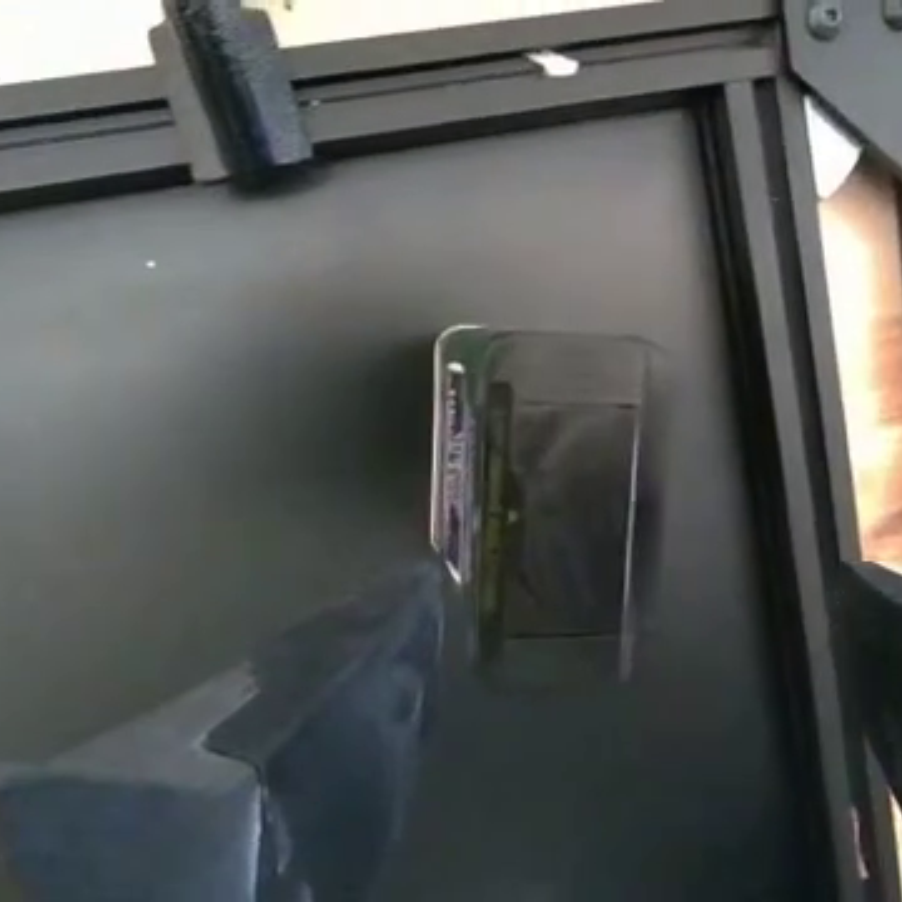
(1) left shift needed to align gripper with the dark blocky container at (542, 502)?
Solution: Yes
